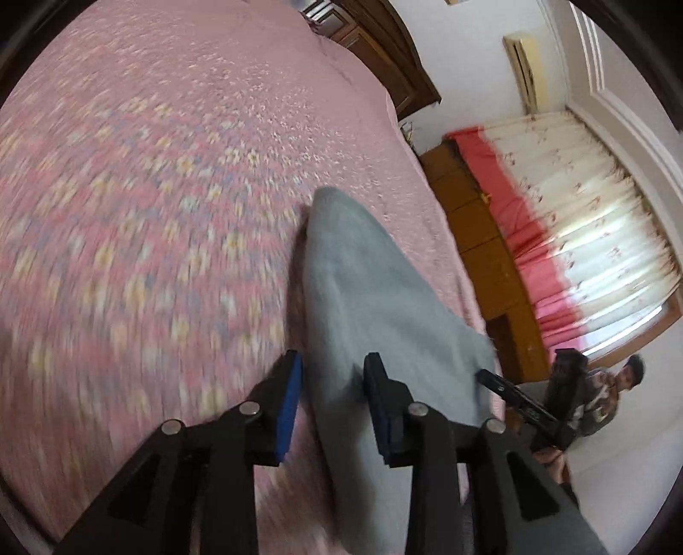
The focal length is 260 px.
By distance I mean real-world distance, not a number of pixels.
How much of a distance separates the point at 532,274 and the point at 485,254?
1.497 ft

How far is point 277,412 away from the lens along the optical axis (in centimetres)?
7.5

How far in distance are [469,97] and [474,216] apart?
125.2 centimetres

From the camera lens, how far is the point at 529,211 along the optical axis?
1645mm

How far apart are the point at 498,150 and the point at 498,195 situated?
0.510 meters

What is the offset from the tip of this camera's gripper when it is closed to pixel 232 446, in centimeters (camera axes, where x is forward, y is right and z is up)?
(-7.1, -2.7, -0.8)

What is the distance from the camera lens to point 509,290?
1543mm

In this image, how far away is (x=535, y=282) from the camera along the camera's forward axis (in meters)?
1.573

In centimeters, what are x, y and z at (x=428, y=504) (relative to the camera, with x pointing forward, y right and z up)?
(4.0, 2.2, -4.8)

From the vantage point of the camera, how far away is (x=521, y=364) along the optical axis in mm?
1358

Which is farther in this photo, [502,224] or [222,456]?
[502,224]

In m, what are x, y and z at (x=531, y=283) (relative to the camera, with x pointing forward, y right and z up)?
(1.592, 1.564, 0.048)

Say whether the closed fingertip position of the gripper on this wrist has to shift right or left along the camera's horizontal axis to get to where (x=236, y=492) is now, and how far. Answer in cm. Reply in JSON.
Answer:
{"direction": "left", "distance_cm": 2.2}

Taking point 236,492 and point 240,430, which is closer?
point 236,492

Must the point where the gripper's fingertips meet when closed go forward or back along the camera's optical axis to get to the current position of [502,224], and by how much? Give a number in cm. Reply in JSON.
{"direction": "forward", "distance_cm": 165.2}

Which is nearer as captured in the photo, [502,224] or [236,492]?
[236,492]

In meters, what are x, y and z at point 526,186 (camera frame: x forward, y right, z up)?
(1.664, 1.695, 0.893)

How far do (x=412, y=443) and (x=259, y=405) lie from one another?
0.050 metres

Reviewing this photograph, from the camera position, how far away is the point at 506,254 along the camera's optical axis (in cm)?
161.0

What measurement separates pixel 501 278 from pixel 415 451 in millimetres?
1957

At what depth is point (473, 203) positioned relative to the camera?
6.080 ft

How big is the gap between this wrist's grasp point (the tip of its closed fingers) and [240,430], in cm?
7.0

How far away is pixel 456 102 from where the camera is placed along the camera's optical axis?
1.794 m

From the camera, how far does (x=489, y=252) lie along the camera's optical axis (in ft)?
5.552

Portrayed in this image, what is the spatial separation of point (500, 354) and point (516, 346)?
137 millimetres
